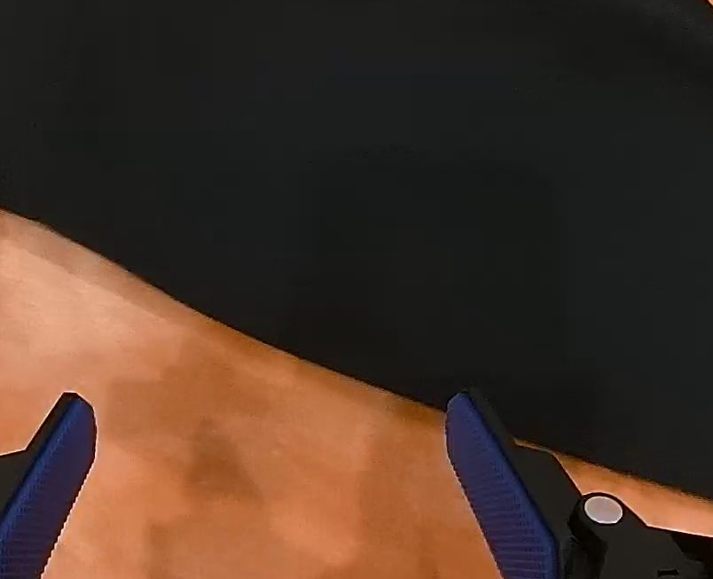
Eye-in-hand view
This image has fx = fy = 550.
Query: Now determine: the spot at (434, 392) or the spot at (575, 571), which is farther from the camera?
Result: The spot at (434, 392).
Query: Could you estimate how far the spot at (421, 360) is from the camera? Report lengths in centimeters.
Result: About 17.5 centimetres.
Query: Tell me how far into the scene the spot at (258, 85) sits, measured from the camera. Report lengths in centimeters.
Result: About 17.8 centimetres.
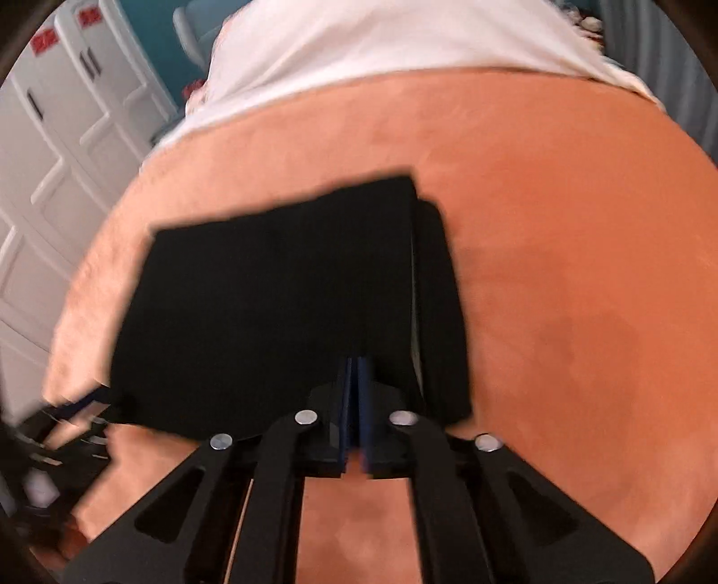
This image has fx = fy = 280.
Query: Now determine: the spot at (370, 138) or the spot at (155, 130), which is farther from the camera?
Result: The spot at (155, 130).
Query: Could you estimate how far the spot at (215, 409) is from the camera? Report lengths in centimeters.
Result: About 14.4 centimetres.
Query: Tell me how far into the scene the spot at (356, 254) sits, measured from the camera. Report lengths in centimeters.
Result: About 17.4 centimetres.
